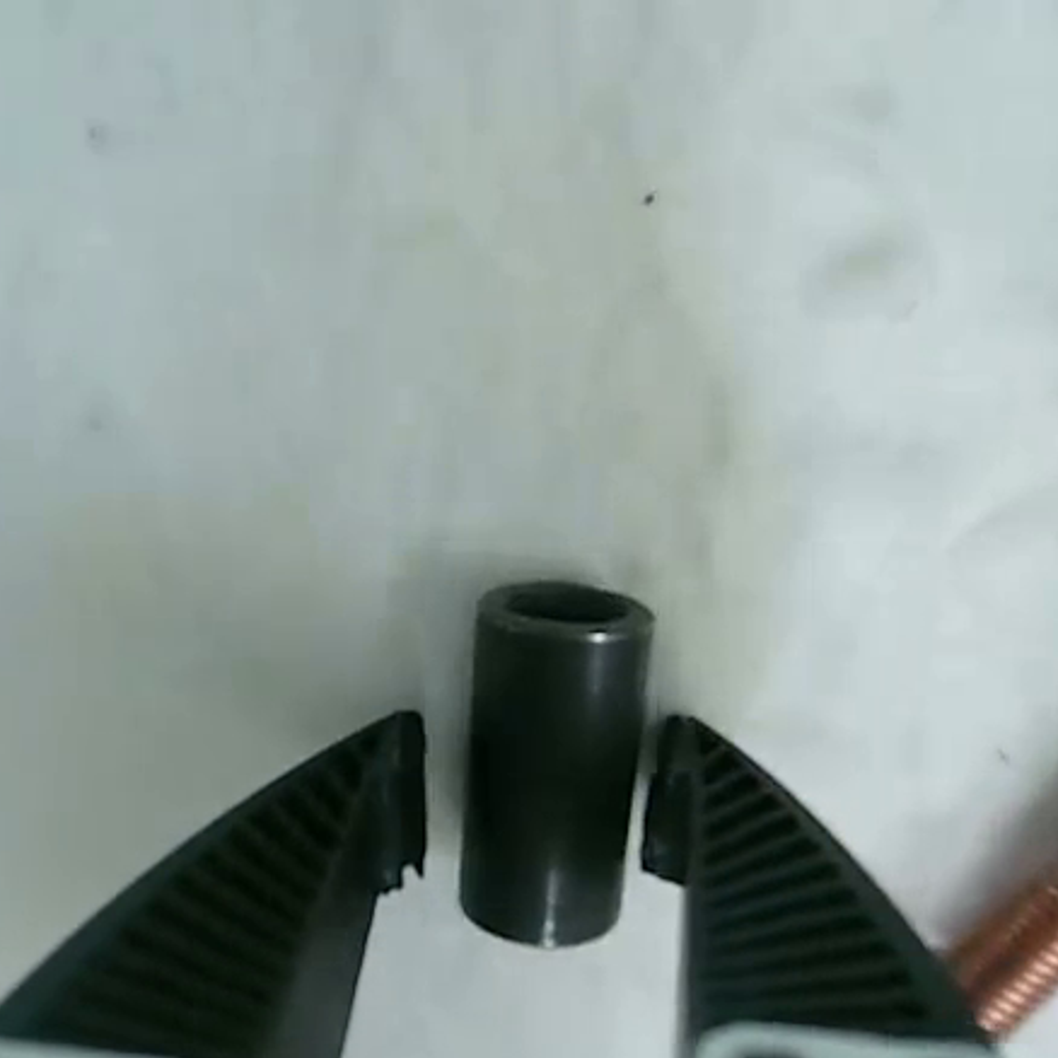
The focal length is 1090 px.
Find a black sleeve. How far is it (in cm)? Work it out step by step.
Location: (554, 725)
Edges: (538, 944), (567, 583)
Span in pixels = √((567 - 538)² + (944 - 583)²) = 362 px
True span ≈ 4.0 cm
Distance from the camera = focal length · true span / span in pixels = 1090 · 4.0 / 362 = 12.0 cm
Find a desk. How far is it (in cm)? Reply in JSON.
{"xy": [175, 291], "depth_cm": 11.7}
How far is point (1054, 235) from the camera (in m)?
0.109
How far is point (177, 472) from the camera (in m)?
0.123
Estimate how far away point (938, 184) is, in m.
0.108
